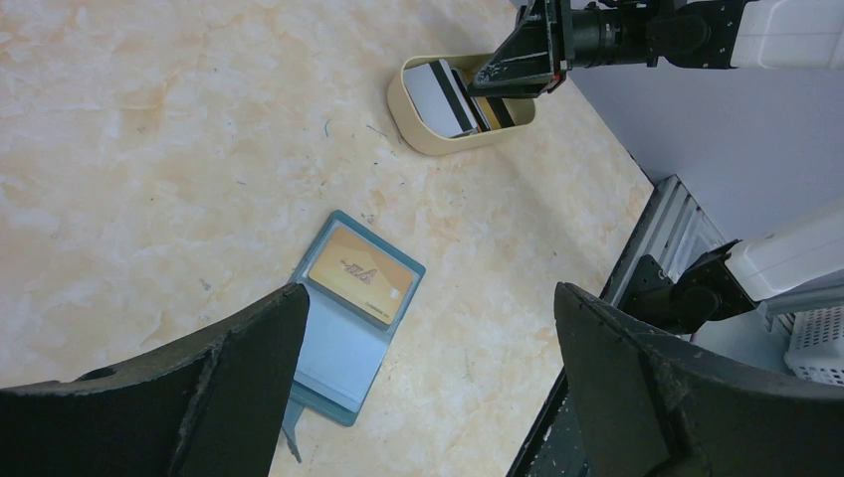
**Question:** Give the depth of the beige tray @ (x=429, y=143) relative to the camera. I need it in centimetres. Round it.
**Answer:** Approximately 45 cm

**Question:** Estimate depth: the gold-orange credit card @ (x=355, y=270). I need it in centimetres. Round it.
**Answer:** Approximately 38 cm

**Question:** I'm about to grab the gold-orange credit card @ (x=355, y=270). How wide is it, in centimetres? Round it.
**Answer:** Approximately 5 cm

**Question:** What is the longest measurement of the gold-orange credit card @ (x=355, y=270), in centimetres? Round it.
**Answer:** Approximately 9 cm

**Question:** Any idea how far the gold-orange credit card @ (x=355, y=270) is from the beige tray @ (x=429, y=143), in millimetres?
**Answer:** Approximately 158 mm

